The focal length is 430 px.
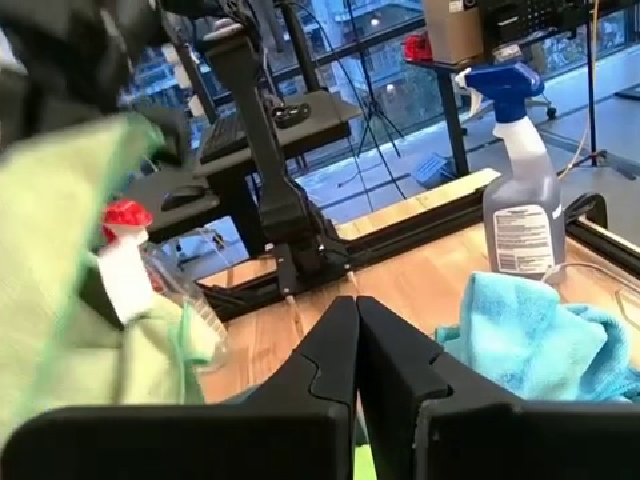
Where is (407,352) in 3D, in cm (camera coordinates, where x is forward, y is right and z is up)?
(7.4, 1.5, -1.9)

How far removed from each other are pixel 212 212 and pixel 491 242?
765 millimetres

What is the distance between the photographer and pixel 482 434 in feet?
0.136

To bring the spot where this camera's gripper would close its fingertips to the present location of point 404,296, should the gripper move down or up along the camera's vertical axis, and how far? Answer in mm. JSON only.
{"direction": "down", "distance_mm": 64}

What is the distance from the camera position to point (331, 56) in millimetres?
3554

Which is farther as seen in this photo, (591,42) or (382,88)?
(382,88)

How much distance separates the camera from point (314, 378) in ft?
0.211

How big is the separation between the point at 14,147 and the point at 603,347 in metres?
0.447

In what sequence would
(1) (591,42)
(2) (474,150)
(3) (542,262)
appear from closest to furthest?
1. (3) (542,262)
2. (1) (591,42)
3. (2) (474,150)

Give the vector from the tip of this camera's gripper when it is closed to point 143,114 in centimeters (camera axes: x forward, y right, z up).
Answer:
(18.5, -13.1, 10.5)

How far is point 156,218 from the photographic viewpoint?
3.770 ft

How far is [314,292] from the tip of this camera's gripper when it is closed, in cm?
61.3

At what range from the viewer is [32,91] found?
0.934 ft

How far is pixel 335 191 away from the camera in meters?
3.353

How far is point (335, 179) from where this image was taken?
3.569 metres

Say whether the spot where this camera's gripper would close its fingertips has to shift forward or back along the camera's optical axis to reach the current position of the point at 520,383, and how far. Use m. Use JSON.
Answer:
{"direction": "forward", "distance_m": 0.195}

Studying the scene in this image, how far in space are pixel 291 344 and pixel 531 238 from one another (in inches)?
13.78

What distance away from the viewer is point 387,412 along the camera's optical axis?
0.075 metres

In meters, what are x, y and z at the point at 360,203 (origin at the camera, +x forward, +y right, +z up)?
(3.018, 0.284, 0.256)

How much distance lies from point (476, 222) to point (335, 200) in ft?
8.174

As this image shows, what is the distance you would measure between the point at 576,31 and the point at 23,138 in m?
2.657

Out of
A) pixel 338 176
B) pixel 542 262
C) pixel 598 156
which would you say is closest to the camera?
pixel 542 262

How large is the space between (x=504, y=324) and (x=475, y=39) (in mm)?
2228

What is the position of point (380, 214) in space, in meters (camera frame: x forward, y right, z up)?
(0.887, 0.125, 0.053)

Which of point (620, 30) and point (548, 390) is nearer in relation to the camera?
point (548, 390)

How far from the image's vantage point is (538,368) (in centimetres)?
31.1

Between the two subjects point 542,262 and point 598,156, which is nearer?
point 542,262
